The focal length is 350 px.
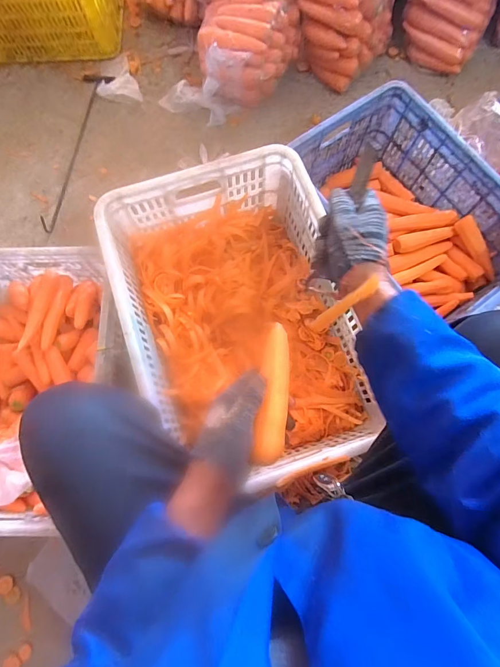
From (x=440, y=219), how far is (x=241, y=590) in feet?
3.005

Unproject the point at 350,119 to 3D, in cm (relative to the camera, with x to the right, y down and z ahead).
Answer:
(24.1, -51.1, 82.7)

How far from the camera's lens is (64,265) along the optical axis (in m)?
0.752

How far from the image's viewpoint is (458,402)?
1.036ft

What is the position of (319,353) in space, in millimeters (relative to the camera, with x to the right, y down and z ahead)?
(157, 45, 787)

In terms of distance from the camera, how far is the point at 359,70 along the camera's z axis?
109.7cm

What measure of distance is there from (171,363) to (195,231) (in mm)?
315

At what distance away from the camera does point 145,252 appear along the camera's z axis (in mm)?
804

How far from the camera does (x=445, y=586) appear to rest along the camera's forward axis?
0.200m

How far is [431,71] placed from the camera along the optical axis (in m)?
1.169

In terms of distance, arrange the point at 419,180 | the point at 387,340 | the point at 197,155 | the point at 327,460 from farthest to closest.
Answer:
the point at 197,155
the point at 419,180
the point at 327,460
the point at 387,340

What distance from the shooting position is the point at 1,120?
115.6cm

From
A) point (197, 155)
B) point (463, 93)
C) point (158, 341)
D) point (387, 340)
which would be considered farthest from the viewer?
point (463, 93)

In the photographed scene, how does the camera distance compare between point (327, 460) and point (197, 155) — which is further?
point (197, 155)

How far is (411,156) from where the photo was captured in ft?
2.955

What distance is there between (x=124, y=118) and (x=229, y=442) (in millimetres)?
1227

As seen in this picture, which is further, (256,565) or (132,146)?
(132,146)

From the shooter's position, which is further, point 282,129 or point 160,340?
point 282,129

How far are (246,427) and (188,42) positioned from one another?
147.6 centimetres

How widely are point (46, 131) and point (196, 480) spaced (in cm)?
131.0

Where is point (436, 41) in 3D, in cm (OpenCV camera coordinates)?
(60.2, -94.3, 111.8)

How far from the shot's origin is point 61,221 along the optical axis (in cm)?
105.4

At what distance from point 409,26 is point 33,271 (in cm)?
137.6
